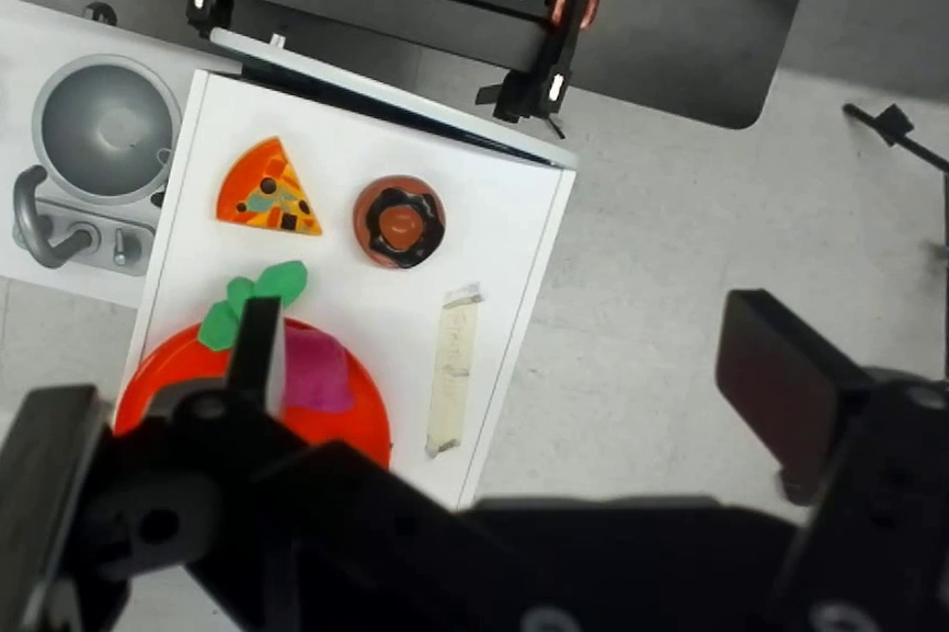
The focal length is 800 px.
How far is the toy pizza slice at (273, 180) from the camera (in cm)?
51.5
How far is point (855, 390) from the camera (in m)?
0.125
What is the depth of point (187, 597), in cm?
141.9
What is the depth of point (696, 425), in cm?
148.6
